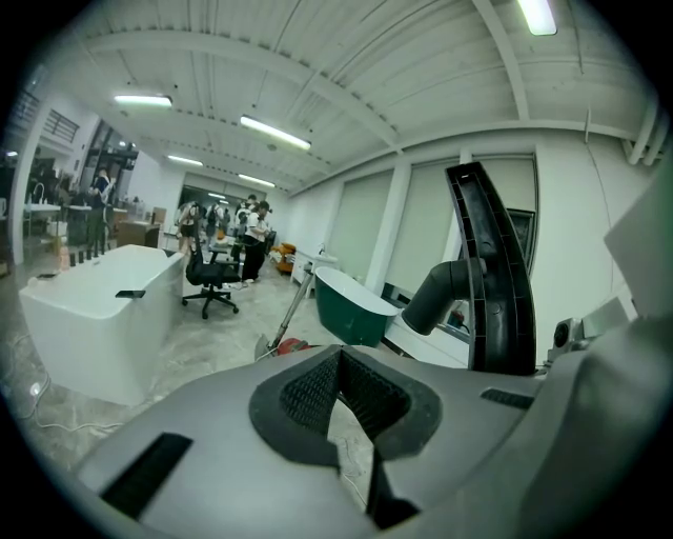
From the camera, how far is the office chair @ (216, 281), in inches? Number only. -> 53.9
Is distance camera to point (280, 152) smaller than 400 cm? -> Yes.
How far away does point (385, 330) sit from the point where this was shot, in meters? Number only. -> 1.634
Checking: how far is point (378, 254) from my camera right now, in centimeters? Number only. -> 221.5
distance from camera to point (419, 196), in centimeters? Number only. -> 195.3
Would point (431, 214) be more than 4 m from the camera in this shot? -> No.
